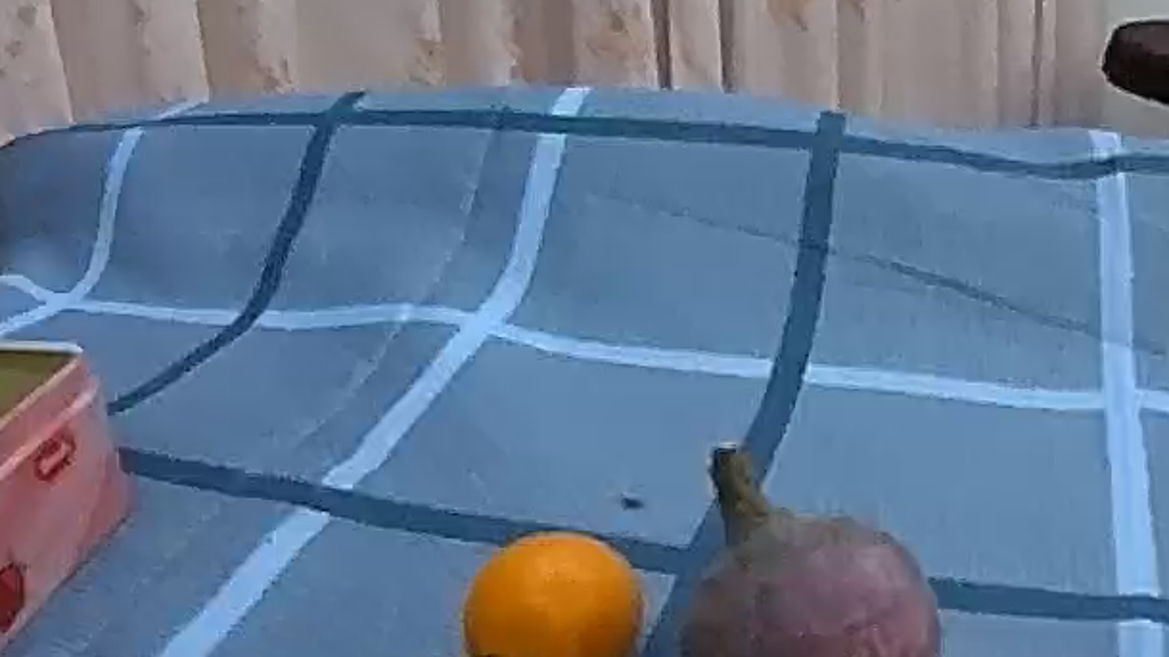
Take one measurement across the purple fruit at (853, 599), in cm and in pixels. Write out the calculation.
Physical size ≈ 4.3 cm
Opposite edges: (705, 574), (937, 614)
Size in the image = √((937 − 705)² + (614 − 574)²) = 235 px
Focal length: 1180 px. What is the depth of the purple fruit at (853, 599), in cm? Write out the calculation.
Depth = focal length × physical size ÷ size in the image = 1180 × 4.3 ÷ 235 = 21.6 cm
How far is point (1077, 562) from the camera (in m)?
0.262
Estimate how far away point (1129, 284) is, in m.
0.346
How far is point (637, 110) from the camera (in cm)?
43.8
